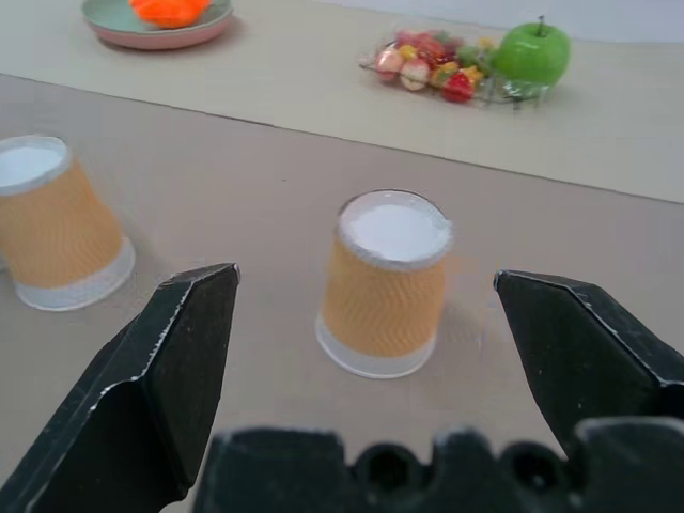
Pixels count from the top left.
Prompt: Depth estimate for the surface at column 281, row 264, please. Use millimetres.
Response: about 290 millimetres

Prompt: Of the surface at column 128, row 169 and the surface at column 177, row 299, which is a longer way from the camera?
Response: the surface at column 128, row 169

Prompt: Estimate depth: the surface at column 162, row 351. Use millimetres.
Response: about 61 millimetres

Prompt: Can you tell if the surface at column 513, row 198 is more than 210 millimetres away from the camera?
Response: yes

